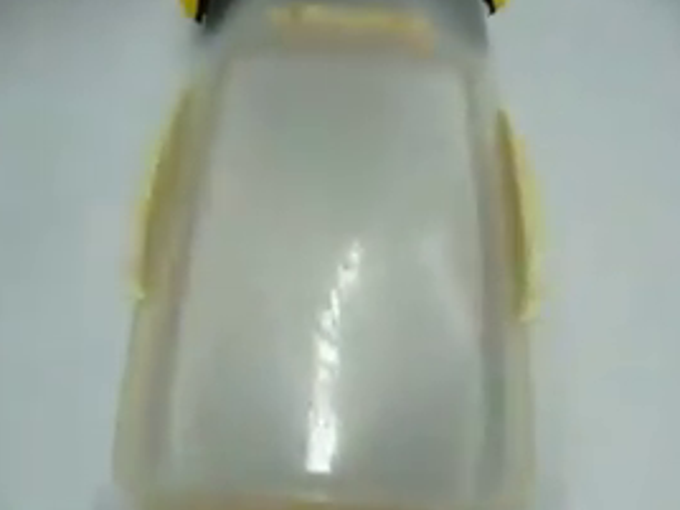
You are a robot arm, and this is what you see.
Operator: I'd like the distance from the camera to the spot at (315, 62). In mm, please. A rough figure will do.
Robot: roughly 196 millimeters
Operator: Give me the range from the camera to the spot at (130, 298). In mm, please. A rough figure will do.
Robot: roughly 151 millimeters
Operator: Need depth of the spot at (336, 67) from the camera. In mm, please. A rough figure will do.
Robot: roughly 195 millimeters
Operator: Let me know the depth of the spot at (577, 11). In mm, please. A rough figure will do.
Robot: roughly 227 millimeters
